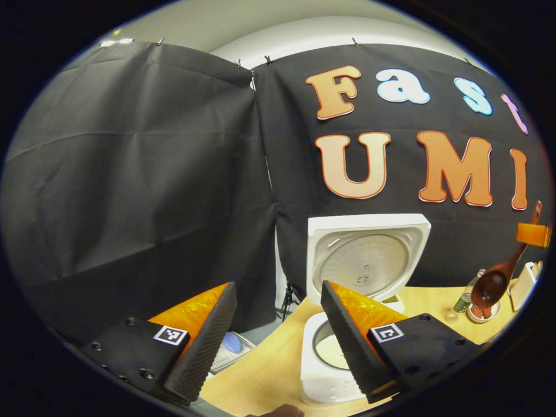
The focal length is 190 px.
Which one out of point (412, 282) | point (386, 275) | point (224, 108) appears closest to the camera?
point (386, 275)

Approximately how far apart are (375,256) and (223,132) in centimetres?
76.7

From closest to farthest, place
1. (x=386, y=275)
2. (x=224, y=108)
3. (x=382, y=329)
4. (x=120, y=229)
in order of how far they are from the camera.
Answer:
1. (x=382, y=329)
2. (x=386, y=275)
3. (x=120, y=229)
4. (x=224, y=108)

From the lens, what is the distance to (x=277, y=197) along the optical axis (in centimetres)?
103.4

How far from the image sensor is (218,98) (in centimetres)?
69.7

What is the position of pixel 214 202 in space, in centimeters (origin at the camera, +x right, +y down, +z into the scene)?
(-25.0, -2.7, 69.4)

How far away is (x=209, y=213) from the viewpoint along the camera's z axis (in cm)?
67.5

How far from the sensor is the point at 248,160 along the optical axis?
873 mm

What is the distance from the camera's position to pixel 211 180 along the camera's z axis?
2.225 ft

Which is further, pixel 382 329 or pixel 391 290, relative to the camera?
pixel 391 290

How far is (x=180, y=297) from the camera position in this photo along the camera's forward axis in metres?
0.55

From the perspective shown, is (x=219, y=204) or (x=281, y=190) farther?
(x=281, y=190)

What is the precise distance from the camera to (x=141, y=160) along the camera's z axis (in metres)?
0.44

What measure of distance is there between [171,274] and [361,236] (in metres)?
0.59

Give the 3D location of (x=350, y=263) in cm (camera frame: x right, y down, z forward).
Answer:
(13.7, 11.7, 31.8)

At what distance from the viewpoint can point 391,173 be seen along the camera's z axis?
2.018 ft

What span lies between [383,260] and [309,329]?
223mm

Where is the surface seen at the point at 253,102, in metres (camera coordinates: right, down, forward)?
(-0.137, -0.697, 0.908)

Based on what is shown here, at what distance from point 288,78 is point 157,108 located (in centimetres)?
72.3

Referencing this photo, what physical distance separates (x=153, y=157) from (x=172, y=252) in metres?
0.36

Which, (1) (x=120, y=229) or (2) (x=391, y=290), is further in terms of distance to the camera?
(1) (x=120, y=229)

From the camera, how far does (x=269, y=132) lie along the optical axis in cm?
93.9

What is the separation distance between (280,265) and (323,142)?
0.88 meters
